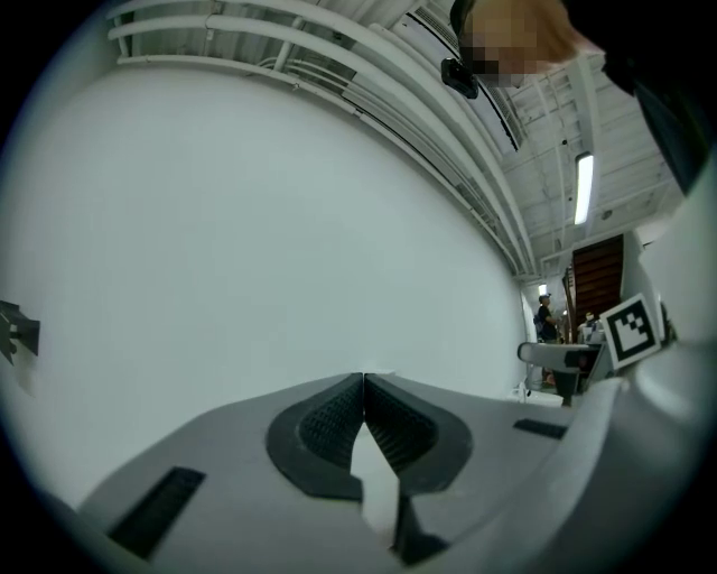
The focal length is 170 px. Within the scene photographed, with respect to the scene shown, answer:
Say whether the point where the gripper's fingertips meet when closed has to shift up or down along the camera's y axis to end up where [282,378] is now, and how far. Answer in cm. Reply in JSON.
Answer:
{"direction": "down", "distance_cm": 17.4}

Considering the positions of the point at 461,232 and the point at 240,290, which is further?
the point at 461,232

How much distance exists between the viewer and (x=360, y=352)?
50.3 cm

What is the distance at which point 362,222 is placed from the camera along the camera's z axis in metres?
0.649

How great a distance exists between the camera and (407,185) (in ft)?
3.155

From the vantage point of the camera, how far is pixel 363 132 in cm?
88.7

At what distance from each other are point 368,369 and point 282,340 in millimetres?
274

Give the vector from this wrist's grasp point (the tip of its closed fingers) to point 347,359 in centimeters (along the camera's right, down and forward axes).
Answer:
(-4.2, 16.2, 36.5)

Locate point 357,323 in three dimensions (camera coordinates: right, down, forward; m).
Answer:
(-0.004, 0.117, 0.524)

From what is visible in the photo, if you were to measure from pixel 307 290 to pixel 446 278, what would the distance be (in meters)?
0.795

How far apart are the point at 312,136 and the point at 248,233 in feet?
2.026

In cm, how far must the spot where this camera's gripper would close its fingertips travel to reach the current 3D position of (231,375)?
38.8

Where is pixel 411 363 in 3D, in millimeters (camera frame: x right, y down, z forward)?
(204, 302, 609)

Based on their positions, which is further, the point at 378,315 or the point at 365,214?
the point at 365,214

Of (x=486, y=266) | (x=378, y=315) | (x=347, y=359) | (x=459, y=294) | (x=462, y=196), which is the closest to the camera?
(x=347, y=359)

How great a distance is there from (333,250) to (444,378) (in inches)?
30.16

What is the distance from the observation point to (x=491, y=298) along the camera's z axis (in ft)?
4.474

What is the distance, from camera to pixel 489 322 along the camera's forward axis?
1.199 m

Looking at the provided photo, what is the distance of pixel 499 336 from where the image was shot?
4.322ft

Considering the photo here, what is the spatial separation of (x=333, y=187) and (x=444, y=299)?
764 millimetres

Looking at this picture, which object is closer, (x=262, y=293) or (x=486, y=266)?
(x=262, y=293)

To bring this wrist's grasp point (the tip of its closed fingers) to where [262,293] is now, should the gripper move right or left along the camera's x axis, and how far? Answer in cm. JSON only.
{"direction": "left", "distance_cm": 25.2}

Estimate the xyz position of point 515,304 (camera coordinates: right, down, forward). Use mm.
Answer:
(2602, 300, 2210)

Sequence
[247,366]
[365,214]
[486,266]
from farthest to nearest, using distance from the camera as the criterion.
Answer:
[486,266], [365,214], [247,366]

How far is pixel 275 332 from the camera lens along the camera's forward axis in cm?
38.8

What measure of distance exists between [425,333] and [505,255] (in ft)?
9.836

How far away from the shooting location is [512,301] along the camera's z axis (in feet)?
6.736
